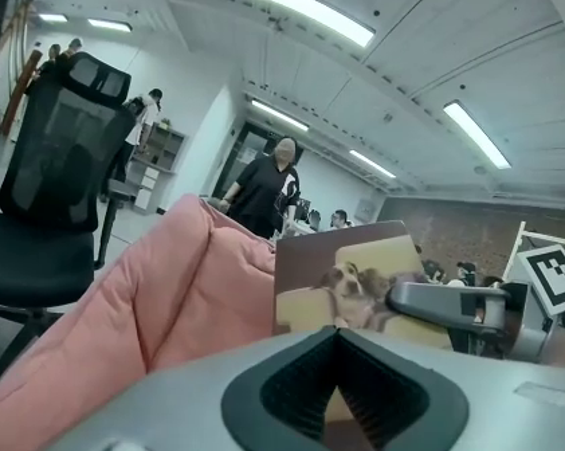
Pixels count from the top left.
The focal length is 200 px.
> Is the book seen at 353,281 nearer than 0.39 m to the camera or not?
Yes.
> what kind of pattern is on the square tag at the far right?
a black-and-white marker pattern
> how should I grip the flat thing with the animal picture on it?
Pinch it gently by an edge, keeping it flat so it doesn't bend or crease.
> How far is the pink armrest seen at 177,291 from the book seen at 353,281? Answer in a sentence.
Taking depth into account, the pink armrest seen at 177,291 and the book seen at 353,281 are 0.46 m apart.
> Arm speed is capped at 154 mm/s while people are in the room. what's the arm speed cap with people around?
The cap is 154 mm/s.
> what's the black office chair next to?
It's next to the puffy pink padded thing.
